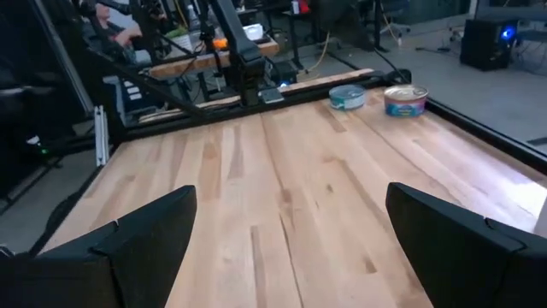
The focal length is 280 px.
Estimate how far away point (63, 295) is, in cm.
4.7
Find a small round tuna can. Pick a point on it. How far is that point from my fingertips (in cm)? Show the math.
Where the fingertips would meet: at (299, 200), depth: about 10.9 cm
Small round tuna can: at (346, 94), depth: about 66.5 cm
Forward = object depth - fingertip depth = 66.5 - 10.9 = 55.6 cm
Right of the fingertips: about 16.6 cm
Down from the fingertips: about -15.7 cm
Straight-line distance = sqrt(forward^2 + right^2 + down^2) = sqrt(55.6^2 + 16.6^2 + (-15.7)^2) = 60.1 cm
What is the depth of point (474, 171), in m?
0.40
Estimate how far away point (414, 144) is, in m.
0.49
